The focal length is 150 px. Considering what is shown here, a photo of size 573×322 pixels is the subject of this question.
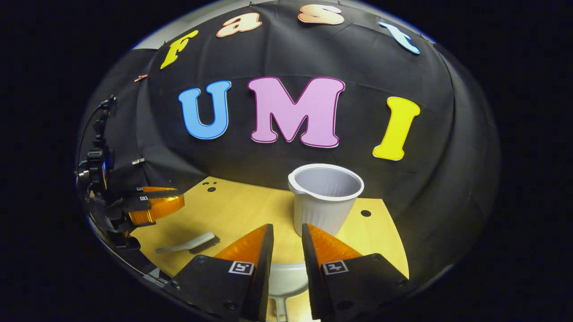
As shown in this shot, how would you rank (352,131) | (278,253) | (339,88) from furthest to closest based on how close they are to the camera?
1. (352,131)
2. (339,88)
3. (278,253)

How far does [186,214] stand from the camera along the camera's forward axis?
459mm

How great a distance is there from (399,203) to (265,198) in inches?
28.69

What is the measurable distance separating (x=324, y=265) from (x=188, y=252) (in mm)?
479

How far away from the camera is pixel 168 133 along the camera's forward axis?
0.649 meters

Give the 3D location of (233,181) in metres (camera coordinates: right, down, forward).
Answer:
(-0.309, 0.112, 0.774)

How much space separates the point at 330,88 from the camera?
427mm

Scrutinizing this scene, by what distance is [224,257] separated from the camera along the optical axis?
3.05 inches

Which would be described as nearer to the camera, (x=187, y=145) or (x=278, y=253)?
(x=278, y=253)

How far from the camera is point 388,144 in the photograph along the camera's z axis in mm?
471

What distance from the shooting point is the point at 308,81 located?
1.408 ft

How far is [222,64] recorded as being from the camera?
0.422m

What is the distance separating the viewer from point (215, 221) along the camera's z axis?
46.5cm

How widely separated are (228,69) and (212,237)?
709mm

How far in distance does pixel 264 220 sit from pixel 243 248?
447 millimetres

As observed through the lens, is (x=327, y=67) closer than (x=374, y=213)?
Yes

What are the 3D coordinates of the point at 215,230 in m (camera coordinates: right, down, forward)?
(-0.258, 0.272, 0.419)

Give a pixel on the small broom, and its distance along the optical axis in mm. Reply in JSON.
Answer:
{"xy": [186, 244], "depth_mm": 260}
